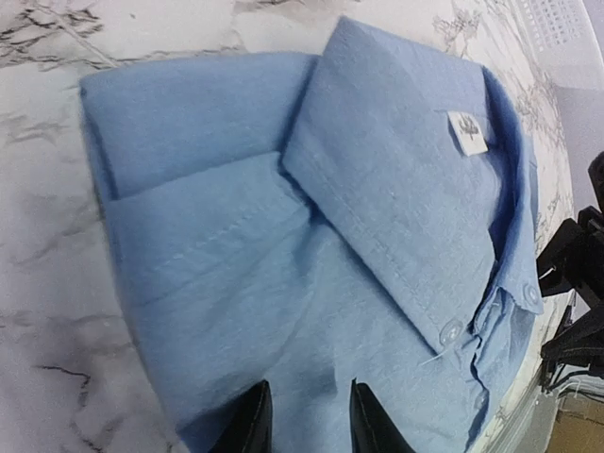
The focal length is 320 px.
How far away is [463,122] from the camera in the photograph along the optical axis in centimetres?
11.8

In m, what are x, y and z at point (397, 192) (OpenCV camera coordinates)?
(0.025, -0.011, 0.086)

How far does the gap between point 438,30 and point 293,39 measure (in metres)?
0.130

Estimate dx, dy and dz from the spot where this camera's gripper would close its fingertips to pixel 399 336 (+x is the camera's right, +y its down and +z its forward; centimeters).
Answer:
(3.2, -1.6, 1.3)

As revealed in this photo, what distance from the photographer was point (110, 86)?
2.62 inches

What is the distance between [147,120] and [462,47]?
0.230 meters

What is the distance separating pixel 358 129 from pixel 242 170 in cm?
3.2

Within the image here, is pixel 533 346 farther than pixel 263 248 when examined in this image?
Yes

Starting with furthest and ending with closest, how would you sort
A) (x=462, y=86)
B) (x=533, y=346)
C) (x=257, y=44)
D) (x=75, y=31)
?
1. (x=533, y=346)
2. (x=462, y=86)
3. (x=257, y=44)
4. (x=75, y=31)

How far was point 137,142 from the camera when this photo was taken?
0.228ft

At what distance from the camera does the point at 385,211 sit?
86 millimetres

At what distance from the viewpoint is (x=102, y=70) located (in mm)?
71

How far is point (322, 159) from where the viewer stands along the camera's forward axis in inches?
3.15

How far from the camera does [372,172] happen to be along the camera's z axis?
0.082 metres

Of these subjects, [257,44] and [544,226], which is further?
[544,226]

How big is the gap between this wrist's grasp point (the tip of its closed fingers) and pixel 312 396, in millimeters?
1

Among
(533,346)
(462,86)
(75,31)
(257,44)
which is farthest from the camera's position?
(533,346)

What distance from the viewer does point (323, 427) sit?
97mm

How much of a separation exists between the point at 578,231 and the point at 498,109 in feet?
0.409

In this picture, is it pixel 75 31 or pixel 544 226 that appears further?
pixel 544 226

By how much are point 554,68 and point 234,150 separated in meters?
0.507

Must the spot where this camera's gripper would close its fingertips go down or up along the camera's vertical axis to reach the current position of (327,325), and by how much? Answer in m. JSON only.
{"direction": "up", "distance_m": 0.025}

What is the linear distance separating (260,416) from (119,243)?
2.27 inches

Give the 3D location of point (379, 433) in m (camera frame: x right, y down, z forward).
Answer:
(0.017, 0.047, 0.063)

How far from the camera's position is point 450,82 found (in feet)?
0.383

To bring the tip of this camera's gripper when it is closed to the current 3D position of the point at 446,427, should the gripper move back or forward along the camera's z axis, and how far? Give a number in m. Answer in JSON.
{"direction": "forward", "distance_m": 0.044}

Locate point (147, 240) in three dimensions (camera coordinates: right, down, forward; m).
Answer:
(-0.040, 0.002, 0.072)
